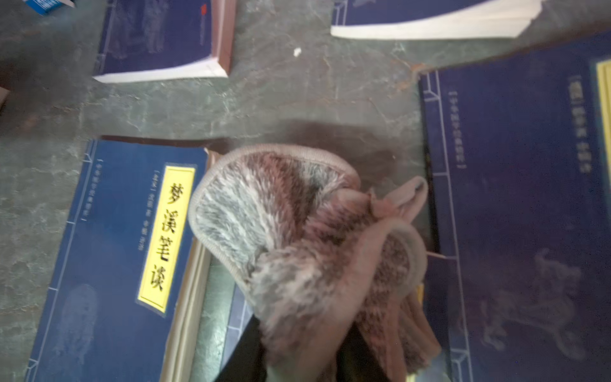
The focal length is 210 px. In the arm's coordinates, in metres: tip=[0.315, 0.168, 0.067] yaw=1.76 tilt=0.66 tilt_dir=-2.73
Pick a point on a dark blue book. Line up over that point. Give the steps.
Dark blue book: pixel (363, 19)
Going straight down, the gripper lands at: (315, 283)
Gap right in the picture ~ 0.039 m
Gap up in the picture ~ 0.178 m
Picture right, in the arm's axes = (cos(yaw), sin(yaw)) = (cos(1.76), sin(1.76)) = (-0.188, 0.982)
Picture up, in the arm's axes = (-sin(yaw), cos(yaw)) = (-0.982, -0.188)
Move = gap right * picture right + gap up * picture up = 0.039 * (-0.188, 0.982) + 0.178 * (-0.982, -0.188) = (-0.182, 0.005) m
Goal = tip + move = (0.315, 0.168) + (-0.182, 0.005) = (0.133, 0.173) m
Length of the move = sqrt((-0.182)**2 + 0.005**2) = 0.182 m
Already lined up (within 0.02 m)? 0.182 >= 0.02, so no
